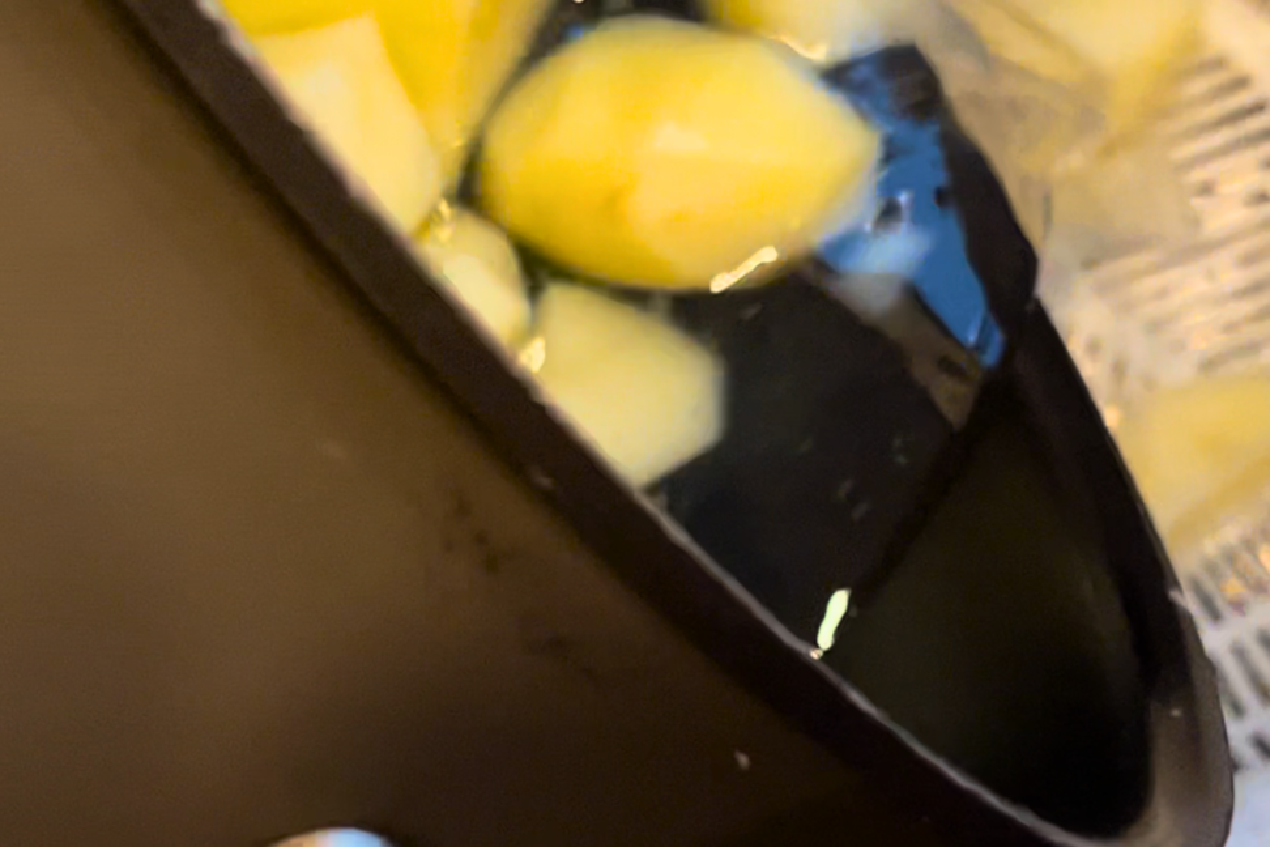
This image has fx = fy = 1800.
What's the additional depth of the spot at pixel column 906, row 322 compared with the spot at pixel column 20, row 631?
(A) 87 mm
(B) 189 mm
(C) 40 mm
Answer:
A
What's the additional depth of the spot at pixel column 584, row 0 compared with the whole oval potato at pixel column 670, row 156?
(A) 53 mm
(B) 28 mm
(C) 15 mm
Answer:
A
Find the depth of the spot at pixel column 1058, row 646.
(A) 170 mm
(B) 1149 mm
(C) 607 mm
(D) 321 mm
Answer:
D
Kindly provide the distance between the whole oval potato at pixel column 670, row 156 and the spot at pixel column 1058, row 646.
(A) 187 mm
(B) 527 mm
(C) 112 mm
(D) 314 mm
Answer:
C
need distance the spot at pixel column 906, row 322 to the spot at pixel column 20, row 631
(A) 79 mm
(B) 36 mm
(C) 383 mm
(D) 174 mm
Answer:
D
